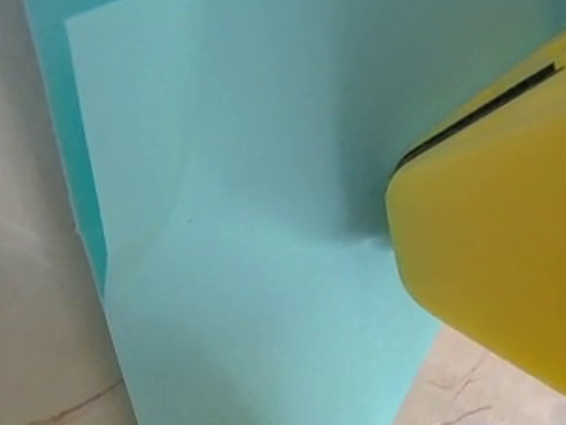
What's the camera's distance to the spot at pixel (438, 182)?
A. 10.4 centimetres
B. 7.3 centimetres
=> B.
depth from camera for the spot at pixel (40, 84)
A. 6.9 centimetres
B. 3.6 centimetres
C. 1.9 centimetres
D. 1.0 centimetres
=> A.
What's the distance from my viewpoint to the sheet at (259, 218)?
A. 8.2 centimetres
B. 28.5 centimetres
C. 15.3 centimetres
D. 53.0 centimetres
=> A.
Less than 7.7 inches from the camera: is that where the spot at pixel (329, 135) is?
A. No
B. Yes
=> B.
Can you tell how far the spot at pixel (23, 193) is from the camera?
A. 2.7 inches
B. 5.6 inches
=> A.
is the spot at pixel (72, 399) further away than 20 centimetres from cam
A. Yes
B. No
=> B.
